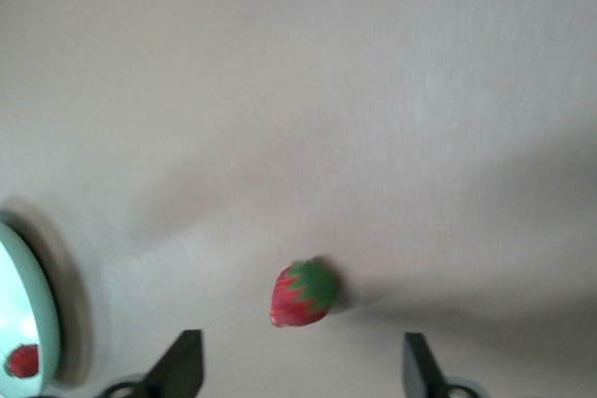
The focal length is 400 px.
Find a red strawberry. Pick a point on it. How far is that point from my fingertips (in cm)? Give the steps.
Where the fingertips would meet: pixel (306, 345), depth ≈ 16.4 cm
Red strawberry: pixel (22, 366), depth ≈ 37.4 cm
Ahead = object depth - fingertip depth = 37.4 - 16.4 = 21.0 cm
Right of the fingertips ≈ -28.3 cm
Down from the fingertips ≈ 9.7 cm
Distance = √(ahead² + right² + down²) = √(21.0² + (-28.3)² + 9.7²) = 36.6 cm
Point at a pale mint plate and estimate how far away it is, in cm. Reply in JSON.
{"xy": [35, 322], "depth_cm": 32.9}
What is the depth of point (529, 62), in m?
0.148
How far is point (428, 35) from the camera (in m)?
0.165
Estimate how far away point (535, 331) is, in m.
0.162
